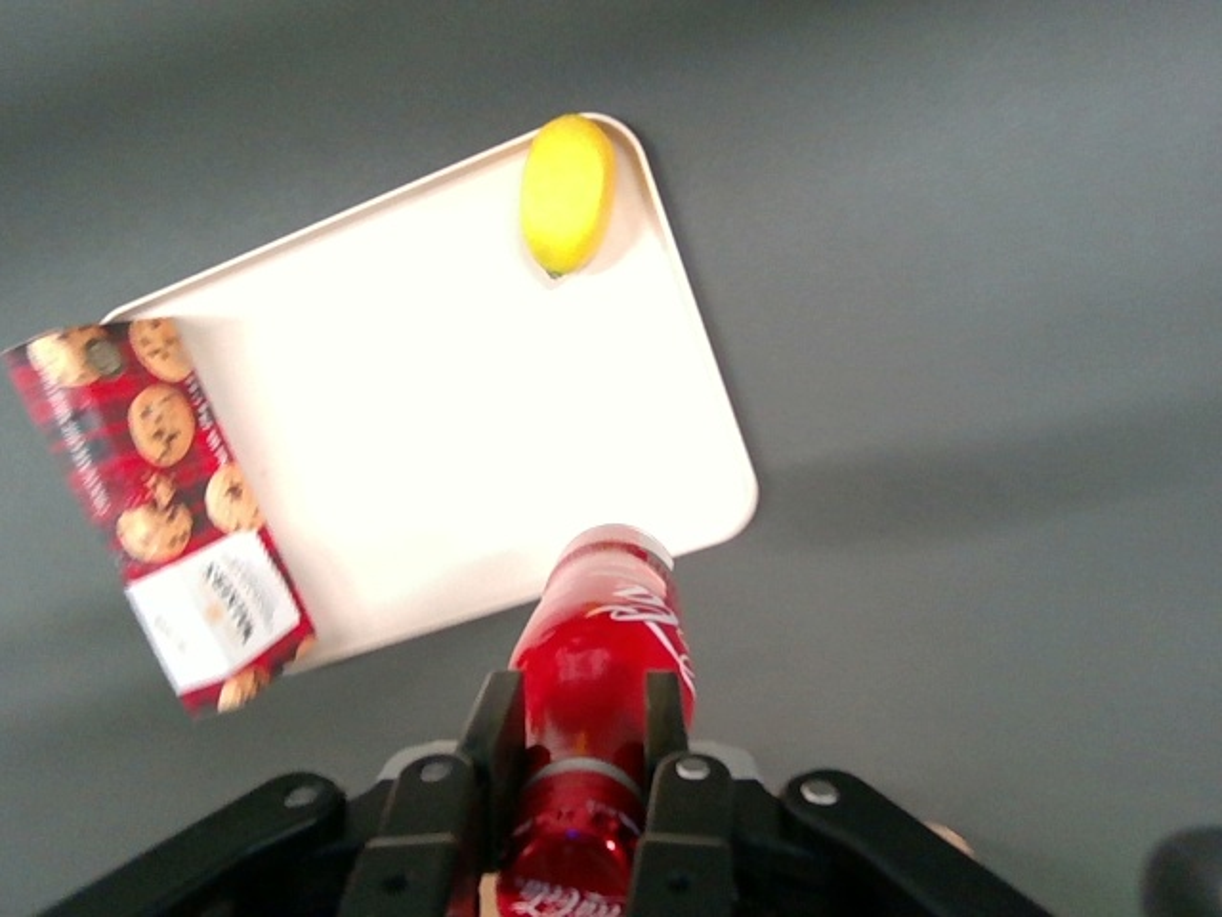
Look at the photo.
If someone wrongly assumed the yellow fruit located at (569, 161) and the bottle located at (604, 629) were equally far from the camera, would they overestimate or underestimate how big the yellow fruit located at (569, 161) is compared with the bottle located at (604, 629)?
underestimate
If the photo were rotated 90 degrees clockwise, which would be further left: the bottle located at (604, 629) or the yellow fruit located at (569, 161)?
the bottle
